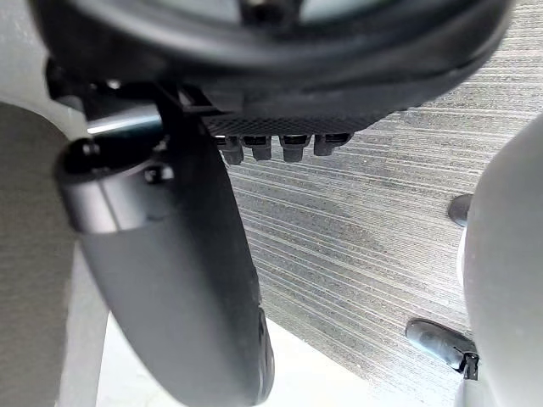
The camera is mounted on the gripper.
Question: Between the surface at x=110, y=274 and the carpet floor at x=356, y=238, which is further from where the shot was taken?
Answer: the carpet floor at x=356, y=238

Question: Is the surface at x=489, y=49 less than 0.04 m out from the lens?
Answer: nope

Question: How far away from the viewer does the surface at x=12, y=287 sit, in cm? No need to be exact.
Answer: 12 cm

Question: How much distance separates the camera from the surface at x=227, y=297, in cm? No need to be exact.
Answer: 7 cm

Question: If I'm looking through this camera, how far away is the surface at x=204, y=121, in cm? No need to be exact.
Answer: 7 cm

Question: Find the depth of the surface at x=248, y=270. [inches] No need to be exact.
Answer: 3 in

